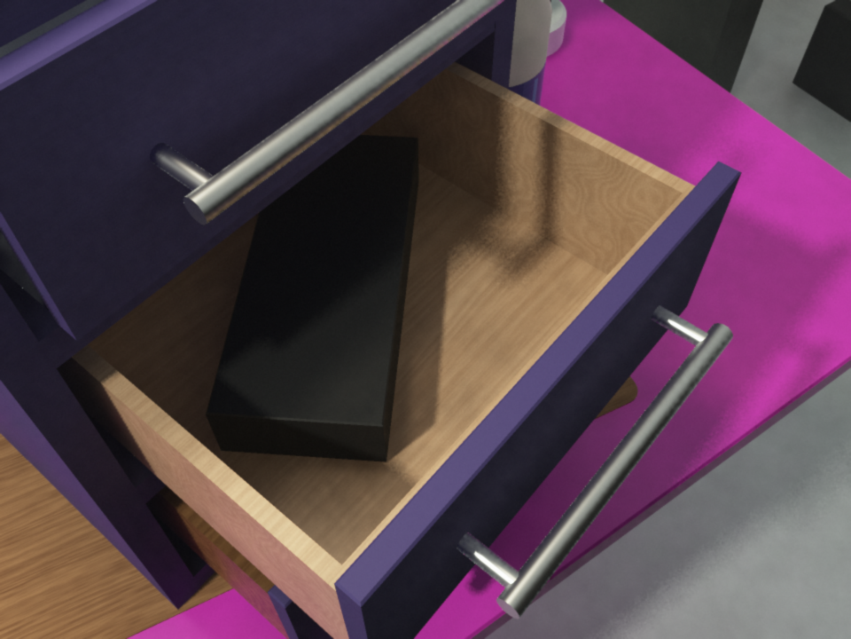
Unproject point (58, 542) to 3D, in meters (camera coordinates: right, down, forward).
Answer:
(-0.236, 0.143, 0.542)

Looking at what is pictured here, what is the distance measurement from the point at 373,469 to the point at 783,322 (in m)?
0.384

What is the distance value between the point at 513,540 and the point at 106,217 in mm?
353

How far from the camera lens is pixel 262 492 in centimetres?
40.5

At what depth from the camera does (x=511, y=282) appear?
1.574ft

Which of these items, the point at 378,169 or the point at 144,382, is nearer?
the point at 144,382

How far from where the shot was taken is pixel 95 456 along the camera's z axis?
0.370 meters

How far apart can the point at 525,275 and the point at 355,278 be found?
4.14 inches

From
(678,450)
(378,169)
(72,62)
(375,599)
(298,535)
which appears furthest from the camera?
(678,450)

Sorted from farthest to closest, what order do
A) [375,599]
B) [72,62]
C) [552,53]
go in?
[552,53], [375,599], [72,62]

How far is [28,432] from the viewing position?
0.384 m

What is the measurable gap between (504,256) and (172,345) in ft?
0.632

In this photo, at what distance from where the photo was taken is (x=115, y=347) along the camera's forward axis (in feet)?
1.492

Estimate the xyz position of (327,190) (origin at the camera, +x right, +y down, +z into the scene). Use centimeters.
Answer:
(-5.5, -7.2, 47.1)

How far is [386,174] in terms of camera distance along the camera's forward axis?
47.8cm

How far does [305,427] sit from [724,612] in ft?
3.677

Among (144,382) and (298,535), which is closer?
(298,535)

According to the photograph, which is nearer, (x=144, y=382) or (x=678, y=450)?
(x=144, y=382)

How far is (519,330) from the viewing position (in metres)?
0.460

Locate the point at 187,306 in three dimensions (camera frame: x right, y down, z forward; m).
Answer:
(-0.132, -0.007, 0.471)

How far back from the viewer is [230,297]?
0.474 m

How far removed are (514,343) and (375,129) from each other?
181 mm

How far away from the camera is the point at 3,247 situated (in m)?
0.296
